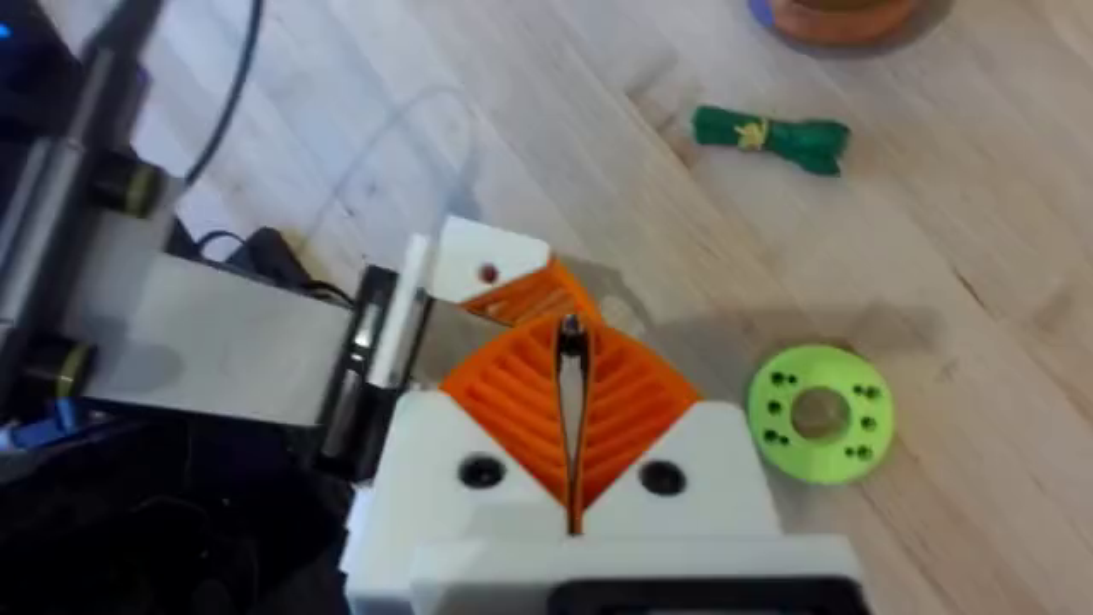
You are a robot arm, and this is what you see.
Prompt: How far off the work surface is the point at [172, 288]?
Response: 25.8cm

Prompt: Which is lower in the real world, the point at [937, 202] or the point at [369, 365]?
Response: the point at [937, 202]

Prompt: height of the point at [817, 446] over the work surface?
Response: 1.7cm

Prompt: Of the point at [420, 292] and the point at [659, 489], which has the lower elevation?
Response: the point at [420, 292]

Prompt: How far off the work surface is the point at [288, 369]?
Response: 21.5cm

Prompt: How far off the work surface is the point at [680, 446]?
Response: 35.2cm

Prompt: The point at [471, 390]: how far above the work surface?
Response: 34.6cm

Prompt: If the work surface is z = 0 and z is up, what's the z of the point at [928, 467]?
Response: 0.0cm

